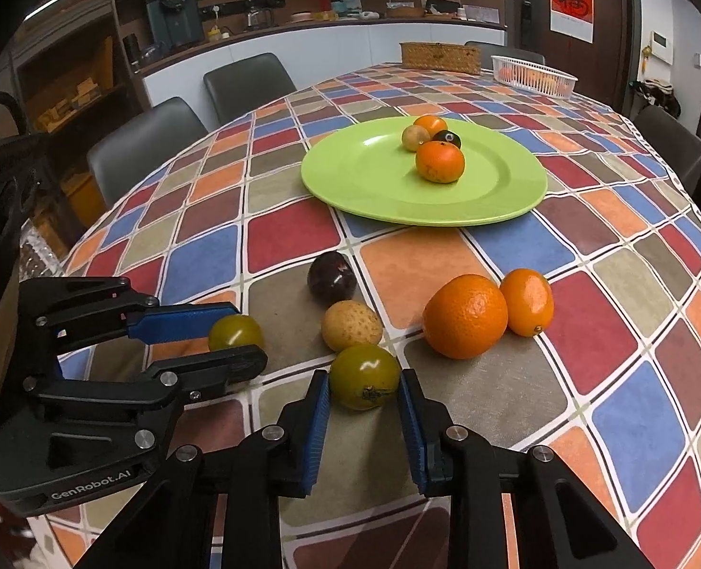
Given 10 cm, is the mandarin at pixel (439,161) nearer the camera than that?
nope
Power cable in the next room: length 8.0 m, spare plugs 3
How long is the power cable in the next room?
8.0 m
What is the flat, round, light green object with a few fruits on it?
It is a plate.
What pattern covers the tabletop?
Multicoloured tile-like squares
Estimate the distance from the camera to the wicker box at pixel (439,56). Tell me briefly.
Close to 67.5 cm.
Camera-to-tan round fruit at pixel (351,325) range? Answer in a sentence.
It's 12.6 cm away.
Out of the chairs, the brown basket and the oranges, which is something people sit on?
Chairs
